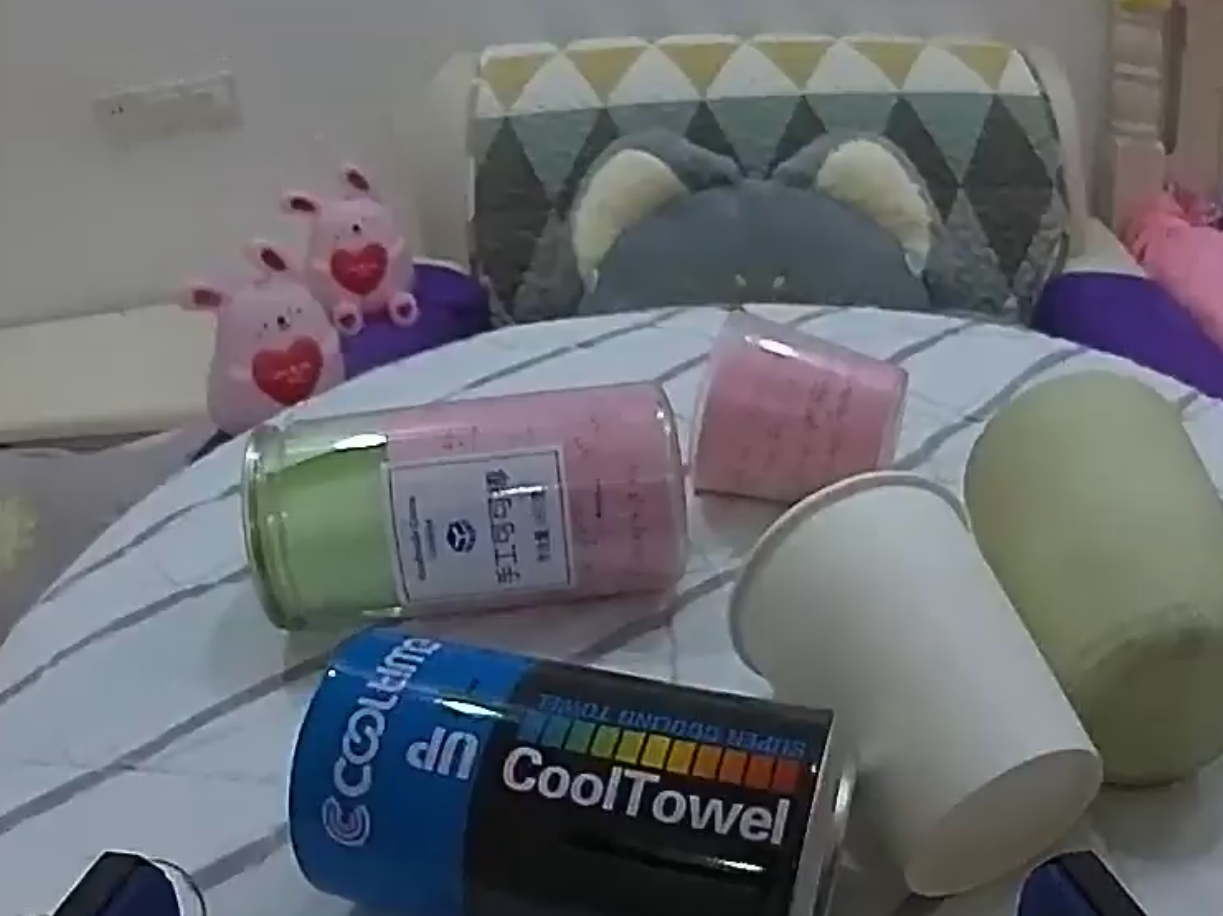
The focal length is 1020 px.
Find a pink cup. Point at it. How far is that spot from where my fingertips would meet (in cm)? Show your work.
Where the fingertips would meet: pixel (589, 832), depth: about 13.1 cm
Pink cup: pixel (793, 416), depth: about 33.8 cm
Ahead = object depth - fingertip depth = 33.8 - 13.1 = 20.7 cm
Right of the fingertips: about 6.8 cm
Down from the fingertips: about -8.5 cm
Total distance = sqrt(ahead^2 + right^2 + down^2) = sqrt(20.7^2 + 6.8^2 + (-8.5)^2) = 23.4 cm
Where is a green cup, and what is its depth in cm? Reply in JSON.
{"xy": [1104, 528], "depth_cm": 23.5}
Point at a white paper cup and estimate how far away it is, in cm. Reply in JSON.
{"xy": [875, 609], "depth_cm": 22.9}
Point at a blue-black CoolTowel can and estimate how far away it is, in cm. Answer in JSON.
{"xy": [636, 826], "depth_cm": 18.4}
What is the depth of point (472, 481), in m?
0.296
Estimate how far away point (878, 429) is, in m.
0.330
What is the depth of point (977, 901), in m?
0.221
